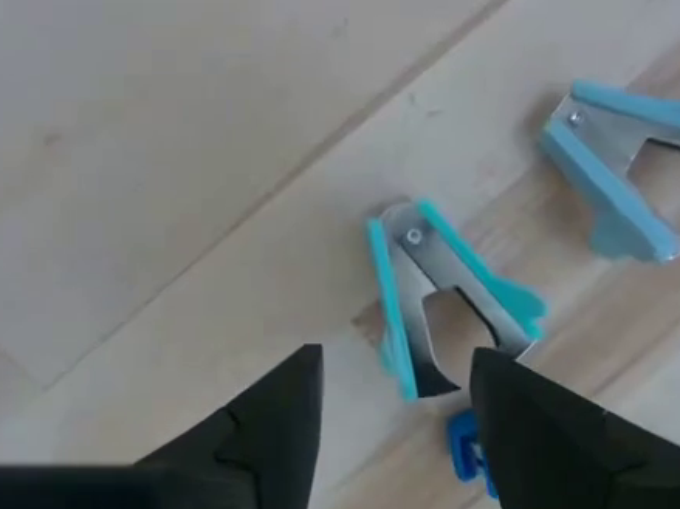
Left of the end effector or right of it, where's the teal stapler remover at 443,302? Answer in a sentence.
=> In the photo, the teal stapler remover at 443,302 is found to the right of the gripper.
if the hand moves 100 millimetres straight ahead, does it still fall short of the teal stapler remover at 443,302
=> No
